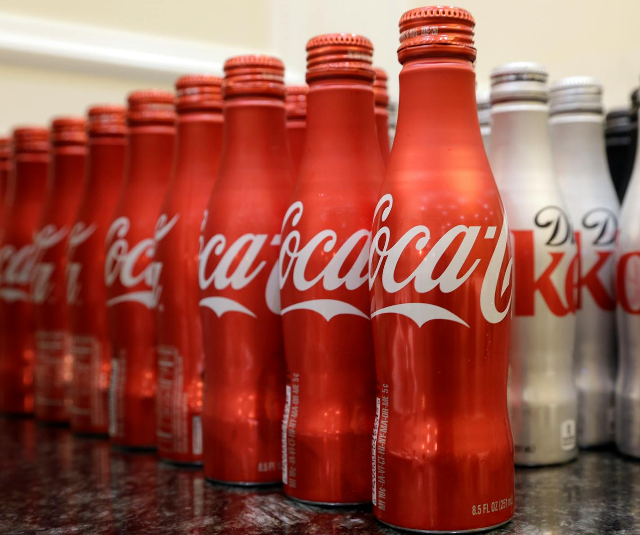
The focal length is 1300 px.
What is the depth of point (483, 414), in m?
0.492
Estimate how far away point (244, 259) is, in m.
0.554
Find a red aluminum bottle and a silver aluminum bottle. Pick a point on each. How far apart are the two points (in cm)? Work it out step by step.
Red aluminum bottle: pixel (442, 298), depth ≈ 48.0 cm
Silver aluminum bottle: pixel (534, 270), depth ≈ 59.3 cm
Offset across the image ≈ 5.4 cm
Depth offset = 59.3 − 48.0 = 11.3 cm
Distance = √(offset across the image² + depth offset²) = √(5.4² + 11.3²) = 12.5 cm
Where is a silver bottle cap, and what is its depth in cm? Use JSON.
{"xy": [518, 82], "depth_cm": 59.8}
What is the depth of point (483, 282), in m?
0.484
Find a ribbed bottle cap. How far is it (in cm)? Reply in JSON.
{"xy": [436, 33], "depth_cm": 49.2}
